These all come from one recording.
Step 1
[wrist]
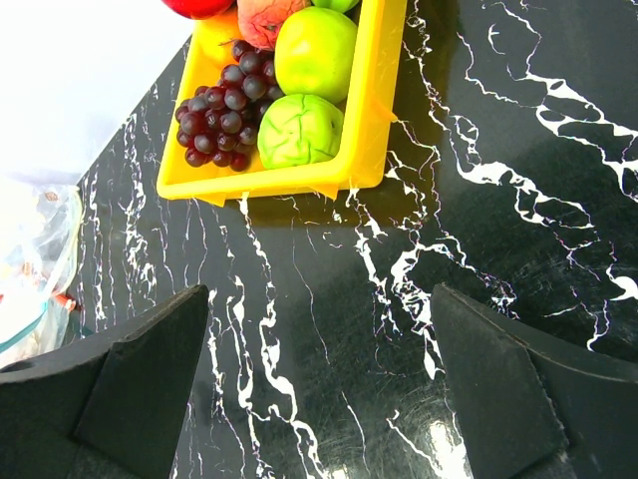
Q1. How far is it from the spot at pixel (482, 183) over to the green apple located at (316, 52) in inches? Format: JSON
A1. {"estimate_in": 6.0}

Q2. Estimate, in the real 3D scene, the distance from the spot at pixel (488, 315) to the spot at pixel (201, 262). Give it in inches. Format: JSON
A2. {"estimate_in": 14.3}

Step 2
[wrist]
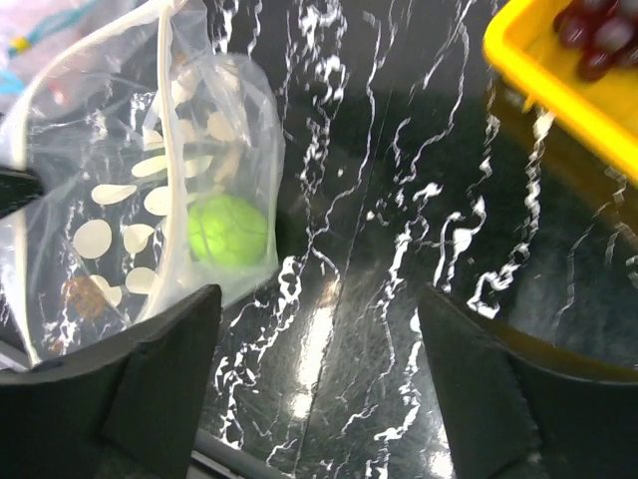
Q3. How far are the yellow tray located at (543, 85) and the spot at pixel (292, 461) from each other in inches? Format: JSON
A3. {"estimate_in": 14.5}

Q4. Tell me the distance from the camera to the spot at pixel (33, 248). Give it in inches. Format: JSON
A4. {"estimate_in": 8.5}

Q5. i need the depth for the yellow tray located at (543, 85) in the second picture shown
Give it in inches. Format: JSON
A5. {"estimate_in": 9.5}

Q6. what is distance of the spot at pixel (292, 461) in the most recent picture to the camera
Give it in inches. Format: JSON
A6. {"estimate_in": 14.4}

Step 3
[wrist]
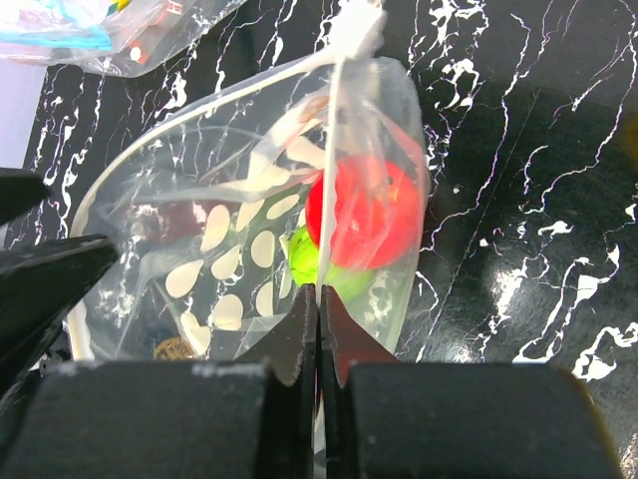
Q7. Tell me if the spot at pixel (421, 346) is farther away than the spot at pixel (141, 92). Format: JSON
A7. {"estimate": false}

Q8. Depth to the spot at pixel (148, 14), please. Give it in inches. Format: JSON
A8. {"estimate_in": 15.0}

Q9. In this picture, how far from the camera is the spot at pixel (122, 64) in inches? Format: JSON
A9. {"estimate_in": 16.9}

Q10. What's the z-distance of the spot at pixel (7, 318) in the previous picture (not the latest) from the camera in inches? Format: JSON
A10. {"estimate_in": 20.9}

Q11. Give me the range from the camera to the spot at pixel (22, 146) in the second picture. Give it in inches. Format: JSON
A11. {"estimate_in": 7.5}

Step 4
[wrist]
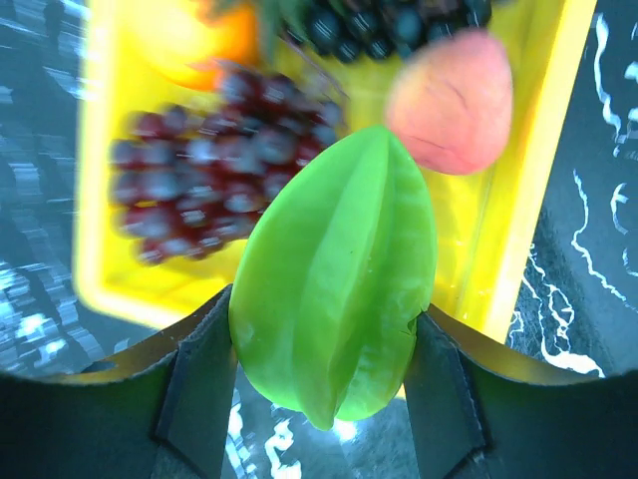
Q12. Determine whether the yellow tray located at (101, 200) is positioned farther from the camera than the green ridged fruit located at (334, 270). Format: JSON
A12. {"estimate": true}

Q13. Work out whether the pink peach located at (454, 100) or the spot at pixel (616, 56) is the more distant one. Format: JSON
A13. {"estimate": "spot at pixel (616, 56)"}

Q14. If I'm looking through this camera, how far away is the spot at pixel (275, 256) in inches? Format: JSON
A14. {"estimate_in": 4.1}

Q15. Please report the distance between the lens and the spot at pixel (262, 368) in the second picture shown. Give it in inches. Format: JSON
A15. {"estimate_in": 15.0}

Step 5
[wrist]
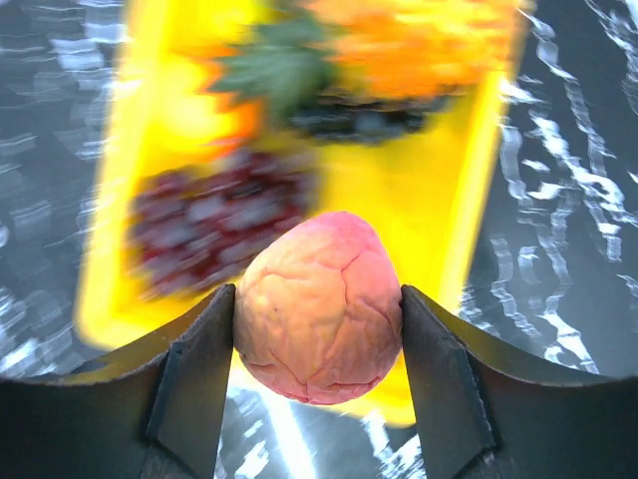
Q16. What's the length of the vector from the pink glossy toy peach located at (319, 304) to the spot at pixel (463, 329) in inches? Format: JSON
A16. {"estimate_in": 1.6}

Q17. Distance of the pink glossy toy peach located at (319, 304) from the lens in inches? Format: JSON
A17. {"estimate_in": 4.5}

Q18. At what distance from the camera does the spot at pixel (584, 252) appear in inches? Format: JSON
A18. {"estimate_in": 11.0}

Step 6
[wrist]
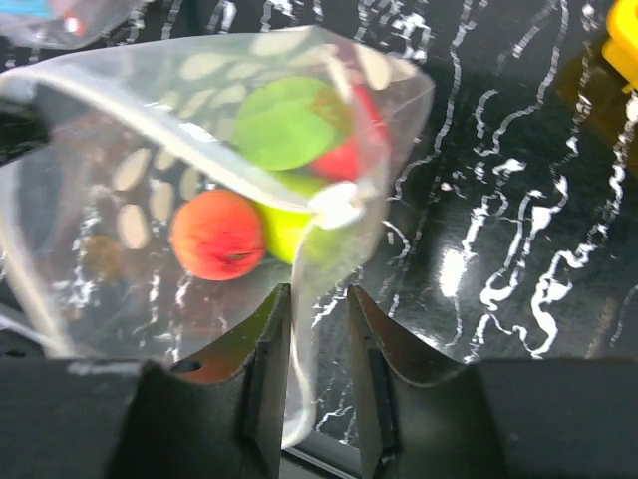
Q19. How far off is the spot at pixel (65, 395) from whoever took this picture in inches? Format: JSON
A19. {"estimate_in": 1.3}

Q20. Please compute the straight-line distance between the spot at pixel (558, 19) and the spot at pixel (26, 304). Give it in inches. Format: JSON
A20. {"estimate_in": 24.6}

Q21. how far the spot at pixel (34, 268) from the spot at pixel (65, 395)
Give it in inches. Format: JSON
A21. {"estimate_in": 21.0}

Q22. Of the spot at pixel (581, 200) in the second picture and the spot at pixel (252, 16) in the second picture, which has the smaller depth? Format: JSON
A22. {"estimate": "spot at pixel (581, 200) in the second picture"}

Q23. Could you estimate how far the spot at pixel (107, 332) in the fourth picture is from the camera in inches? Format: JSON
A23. {"estimate_in": 12.8}

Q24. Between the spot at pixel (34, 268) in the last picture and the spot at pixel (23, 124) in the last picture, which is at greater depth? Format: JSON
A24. {"estimate": "spot at pixel (34, 268) in the last picture"}

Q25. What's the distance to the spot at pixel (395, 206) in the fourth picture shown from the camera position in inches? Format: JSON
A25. {"estimate_in": 4.1}

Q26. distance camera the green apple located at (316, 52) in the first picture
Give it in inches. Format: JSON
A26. {"estimate_in": 11.3}

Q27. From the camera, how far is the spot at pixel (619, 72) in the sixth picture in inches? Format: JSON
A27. {"estimate_in": 11.7}

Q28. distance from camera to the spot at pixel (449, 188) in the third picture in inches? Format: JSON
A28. {"estimate_in": 13.0}

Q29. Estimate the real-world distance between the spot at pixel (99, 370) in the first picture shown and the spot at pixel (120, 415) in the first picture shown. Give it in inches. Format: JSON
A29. {"estimate_in": 0.6}

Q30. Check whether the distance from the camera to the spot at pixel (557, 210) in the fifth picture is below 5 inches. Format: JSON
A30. {"estimate": false}

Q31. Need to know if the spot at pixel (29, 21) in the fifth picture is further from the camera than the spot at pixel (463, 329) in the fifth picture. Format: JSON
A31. {"estimate": true}

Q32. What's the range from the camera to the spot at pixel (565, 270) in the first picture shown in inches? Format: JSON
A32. {"estimate_in": 8.3}

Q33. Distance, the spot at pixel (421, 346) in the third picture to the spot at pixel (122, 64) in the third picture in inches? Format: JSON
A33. {"estimate_in": 17.0}

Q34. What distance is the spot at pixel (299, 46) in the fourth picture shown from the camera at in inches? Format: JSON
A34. {"estimate_in": 9.0}

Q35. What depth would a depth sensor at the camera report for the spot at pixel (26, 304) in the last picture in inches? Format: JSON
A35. {"estimate_in": 18.4}

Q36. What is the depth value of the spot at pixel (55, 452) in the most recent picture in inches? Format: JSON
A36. {"estimate_in": 1.2}

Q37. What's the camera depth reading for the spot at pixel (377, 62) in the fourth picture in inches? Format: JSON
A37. {"estimate_in": 8.8}

